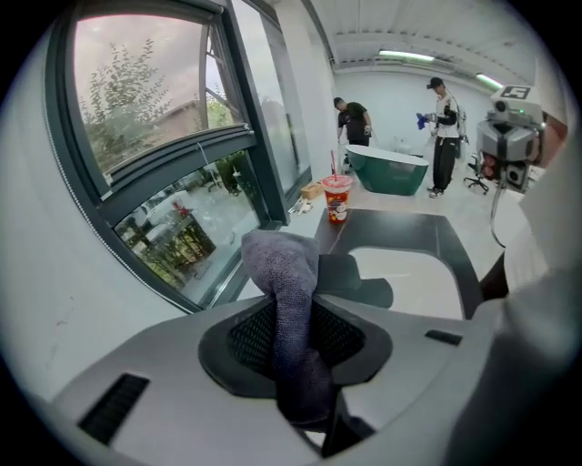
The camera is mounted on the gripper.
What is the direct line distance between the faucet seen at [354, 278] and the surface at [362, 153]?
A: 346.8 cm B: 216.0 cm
B

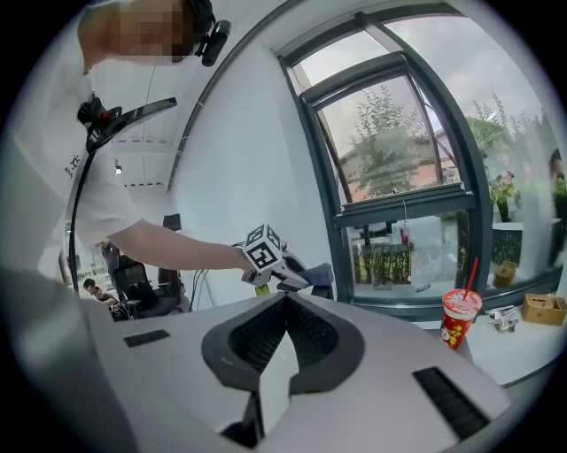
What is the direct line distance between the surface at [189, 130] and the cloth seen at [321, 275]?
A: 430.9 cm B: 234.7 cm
B

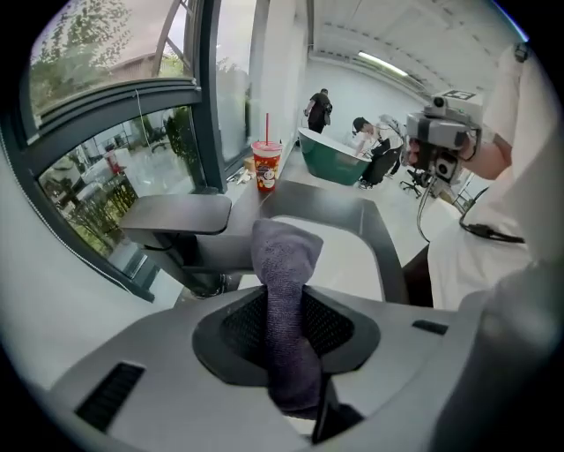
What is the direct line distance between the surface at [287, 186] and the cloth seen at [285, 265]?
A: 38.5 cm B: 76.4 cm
A

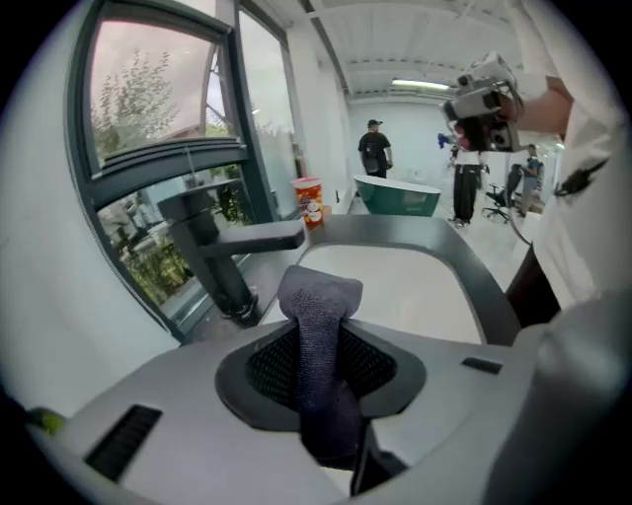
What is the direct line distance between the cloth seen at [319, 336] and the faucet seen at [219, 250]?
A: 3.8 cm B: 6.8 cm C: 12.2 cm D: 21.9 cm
C

